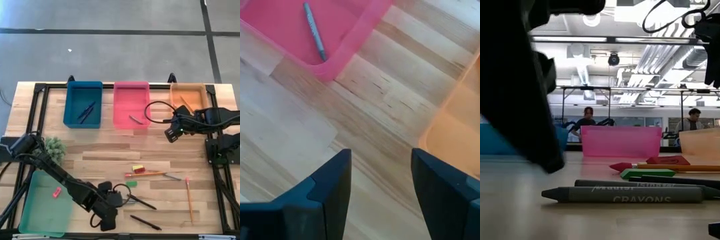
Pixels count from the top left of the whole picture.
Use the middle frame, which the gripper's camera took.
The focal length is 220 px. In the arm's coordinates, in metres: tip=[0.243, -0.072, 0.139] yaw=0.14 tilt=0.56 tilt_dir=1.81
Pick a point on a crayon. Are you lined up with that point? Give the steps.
Crayon: at (314, 30)
Spot straight below the gripper: (380, 161)
Error right in the picture ≈ -0.085 m
Error up in the picture ≈ 0.170 m
Picture right, in the arm's axes = (cos(yaw), sin(yaw)) = (cos(0.14), sin(0.14)) = (0.990, 0.140)
Picture up, in the arm's axes = (-sin(yaw), cos(yaw)) = (-0.140, 0.990)
Move = error right × picture right + error up × picture up = -0.085 × (0.990, 0.140) + 0.170 × (-0.140, 0.990) = (-0.108, 0.156) m
New position = tip + move = (0.243, -0.072) + (-0.108, 0.156) = (0.135, 0.084) m
Distance to move = √((-0.108)² + 0.156²) = 0.190 m
Lined up (within 0.02 m)? 0.190 ≥ 0.02, so no
